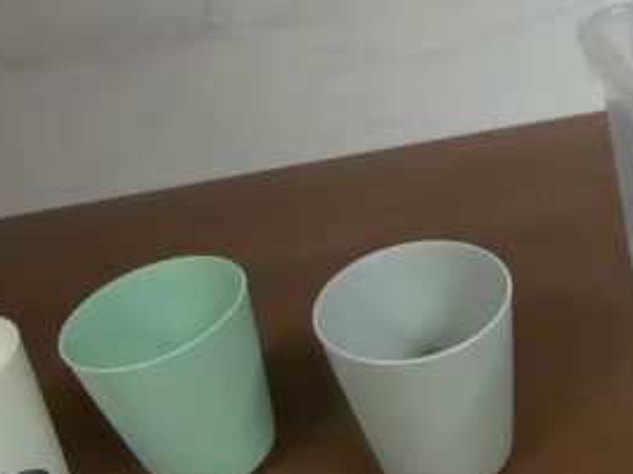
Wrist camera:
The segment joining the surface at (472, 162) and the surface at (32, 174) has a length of 36.3cm.
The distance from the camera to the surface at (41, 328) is 52.0cm.
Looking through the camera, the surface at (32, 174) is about 67.7cm away.
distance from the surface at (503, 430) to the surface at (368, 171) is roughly 33.2cm
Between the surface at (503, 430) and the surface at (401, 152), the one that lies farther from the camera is the surface at (401, 152).
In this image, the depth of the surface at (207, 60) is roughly 61.2cm.
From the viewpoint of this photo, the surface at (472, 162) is 57.0cm away.
